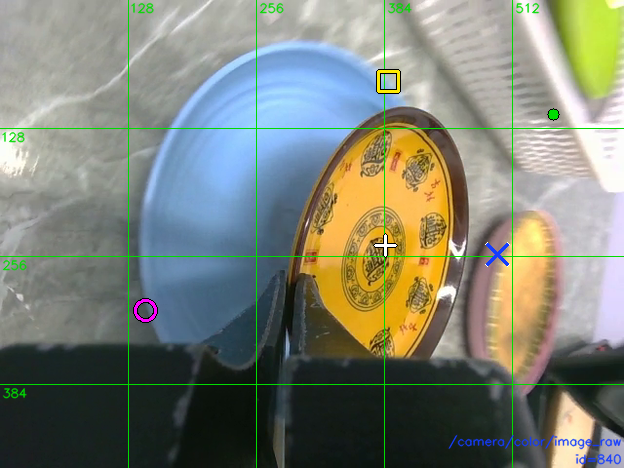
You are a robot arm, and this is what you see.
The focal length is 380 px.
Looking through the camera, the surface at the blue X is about 336 millimetres away.
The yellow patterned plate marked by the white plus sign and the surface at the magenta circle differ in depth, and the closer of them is the surface at the magenta circle.
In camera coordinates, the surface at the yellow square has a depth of 271 millimetres.
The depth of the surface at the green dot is 284 millimetres.
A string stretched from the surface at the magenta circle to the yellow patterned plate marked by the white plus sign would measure 123 millimetres.
